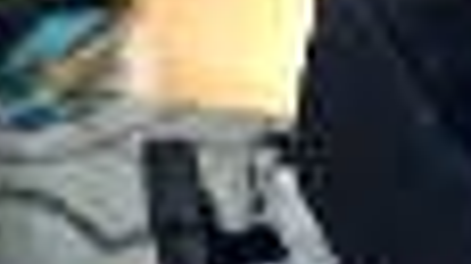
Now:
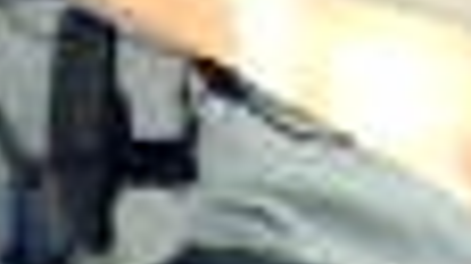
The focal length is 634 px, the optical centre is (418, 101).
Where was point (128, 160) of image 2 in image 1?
[215, 259]
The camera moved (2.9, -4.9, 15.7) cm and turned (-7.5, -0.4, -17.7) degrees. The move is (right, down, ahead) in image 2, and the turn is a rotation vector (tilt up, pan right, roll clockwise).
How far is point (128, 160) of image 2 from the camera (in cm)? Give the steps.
Match in image 1: (215, 259)
Lens distortion: too large to triangulate
Depth ≈ 56.5 cm
